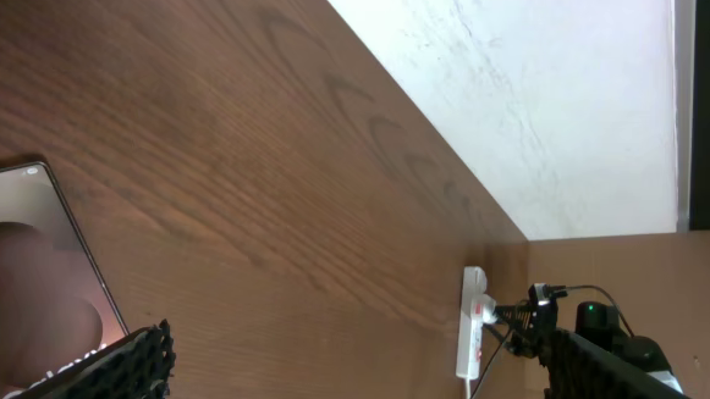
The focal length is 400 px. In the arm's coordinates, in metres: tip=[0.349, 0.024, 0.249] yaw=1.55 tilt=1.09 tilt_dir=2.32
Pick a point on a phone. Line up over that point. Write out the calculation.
Phone: at (49, 320)
Spot straight below the gripper: (29, 314)
Gap right in the image: about 0.010 m
Gap up in the image: about -0.005 m
Image right, in the arm's axes = (cos(yaw), sin(yaw)) = (cos(1.55), sin(1.55)) = (0.021, 1.000)
Image up, in the arm's axes = (-sin(yaw), cos(yaw)) = (-1.000, 0.021)
Move = gap right * image right + gap up * image up = 0.010 * (0.021, 1.000) + (-0.005) * (-1.000, 0.021) = (0.005, 0.010) m
New position = tip + move = (0.349, 0.024) + (0.005, 0.010) = (0.354, 0.034) m
Distance to move = sqrt(0.005^2 + 0.010^2) = 0.011 m
Lined up before moving (within 0.02 m)? 0.011 < 0.02, so yes
